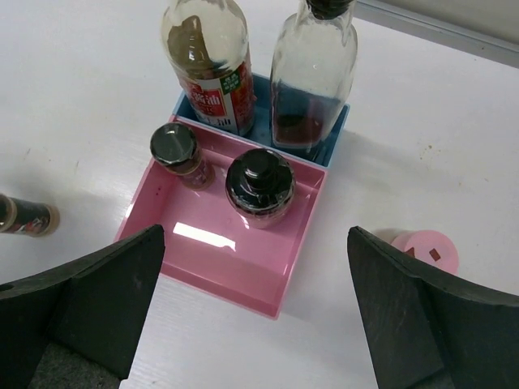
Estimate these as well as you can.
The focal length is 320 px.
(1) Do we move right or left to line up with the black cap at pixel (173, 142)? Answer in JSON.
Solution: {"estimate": "left"}
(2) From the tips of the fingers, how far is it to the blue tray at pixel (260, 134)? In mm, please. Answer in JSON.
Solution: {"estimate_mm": 258}
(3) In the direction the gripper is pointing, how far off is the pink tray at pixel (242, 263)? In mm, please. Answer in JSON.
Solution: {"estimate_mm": 88}
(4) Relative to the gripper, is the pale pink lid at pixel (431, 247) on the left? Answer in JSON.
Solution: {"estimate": false}
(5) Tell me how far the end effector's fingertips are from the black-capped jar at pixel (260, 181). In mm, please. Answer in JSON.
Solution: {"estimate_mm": 96}
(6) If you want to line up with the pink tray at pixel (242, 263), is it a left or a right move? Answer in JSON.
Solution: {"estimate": "left"}
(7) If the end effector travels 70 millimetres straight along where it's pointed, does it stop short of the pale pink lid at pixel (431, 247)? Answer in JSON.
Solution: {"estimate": false}
